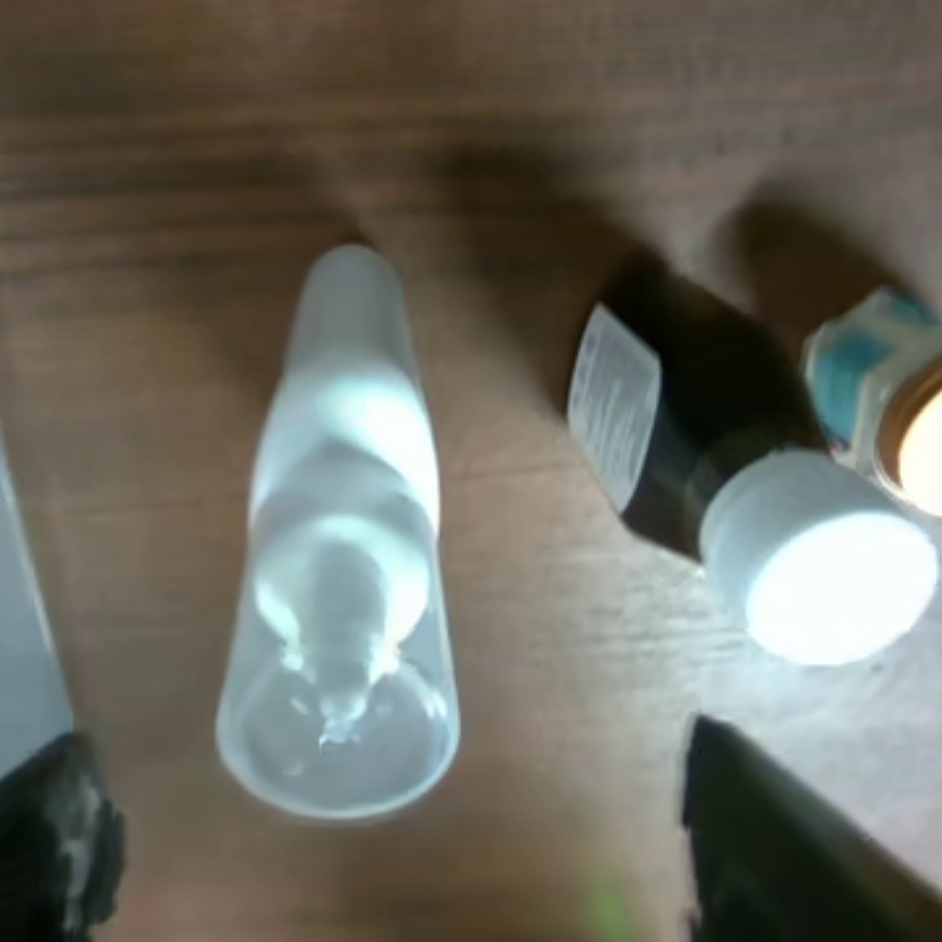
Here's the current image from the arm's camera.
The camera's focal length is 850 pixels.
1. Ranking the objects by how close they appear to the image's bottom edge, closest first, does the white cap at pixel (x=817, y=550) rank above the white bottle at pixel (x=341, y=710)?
No
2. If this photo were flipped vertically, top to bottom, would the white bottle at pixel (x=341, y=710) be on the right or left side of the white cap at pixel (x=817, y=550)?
Left
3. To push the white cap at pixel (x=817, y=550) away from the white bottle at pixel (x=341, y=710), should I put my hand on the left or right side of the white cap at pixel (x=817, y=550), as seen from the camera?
Left
